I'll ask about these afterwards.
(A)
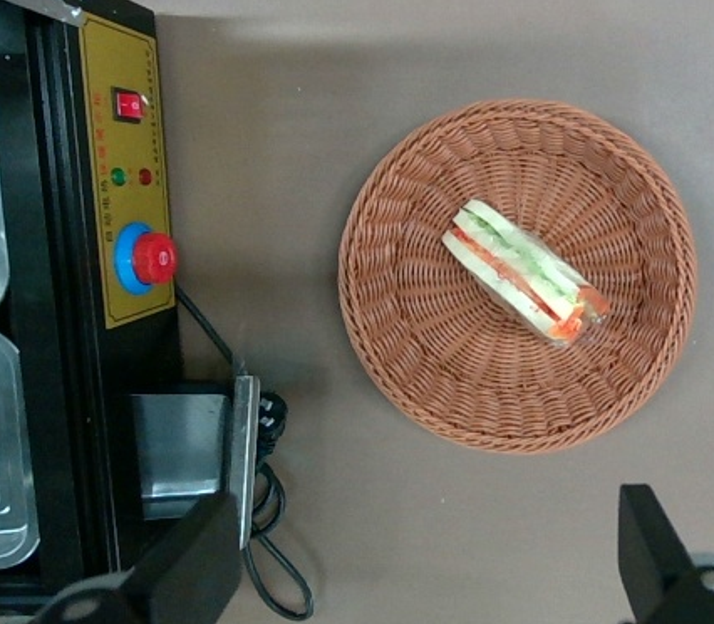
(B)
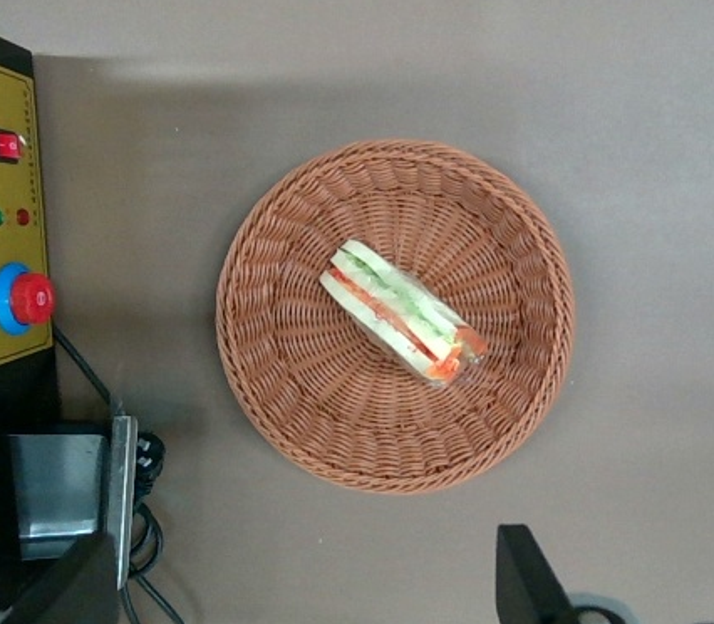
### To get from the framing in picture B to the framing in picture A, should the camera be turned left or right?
Left.

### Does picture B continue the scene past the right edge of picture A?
Yes.

